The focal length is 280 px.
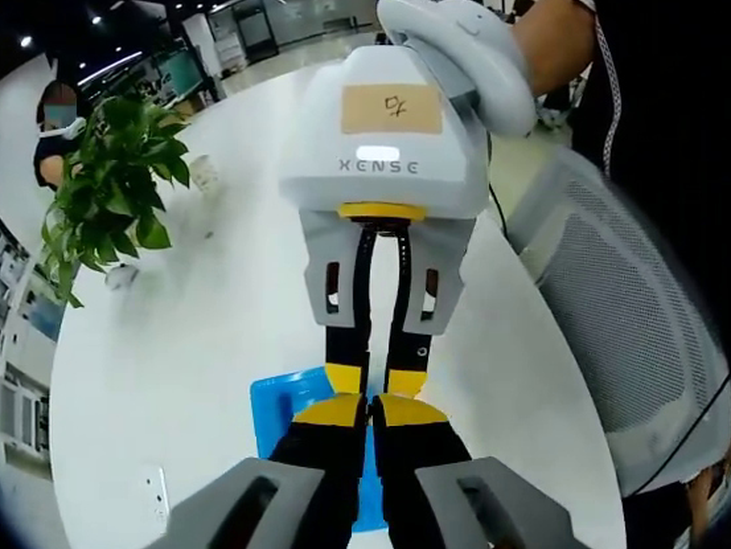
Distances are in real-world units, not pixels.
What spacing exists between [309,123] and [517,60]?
6.4 cm

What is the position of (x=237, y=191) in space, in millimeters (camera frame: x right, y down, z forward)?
(-284, -183, 553)

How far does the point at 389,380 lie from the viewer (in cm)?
14.5

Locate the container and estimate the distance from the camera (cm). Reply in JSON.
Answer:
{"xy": [276, 406], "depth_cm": 28.0}

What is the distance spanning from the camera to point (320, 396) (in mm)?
291

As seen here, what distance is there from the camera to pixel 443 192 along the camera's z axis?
66 mm

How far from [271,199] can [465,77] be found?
0.502 metres

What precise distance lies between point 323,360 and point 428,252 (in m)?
0.233

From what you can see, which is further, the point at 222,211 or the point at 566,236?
the point at 222,211

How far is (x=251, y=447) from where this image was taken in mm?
266

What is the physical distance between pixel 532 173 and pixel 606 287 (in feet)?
5.204

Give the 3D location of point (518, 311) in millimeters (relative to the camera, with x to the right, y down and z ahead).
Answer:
(188, 46, 304)

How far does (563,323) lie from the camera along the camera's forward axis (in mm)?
314

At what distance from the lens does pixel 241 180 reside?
575 mm

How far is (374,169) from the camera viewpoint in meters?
0.064

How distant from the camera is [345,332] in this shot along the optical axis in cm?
14.5

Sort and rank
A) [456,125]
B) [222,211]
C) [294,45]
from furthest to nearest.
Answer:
[294,45]
[222,211]
[456,125]

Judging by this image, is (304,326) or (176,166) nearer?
(304,326)
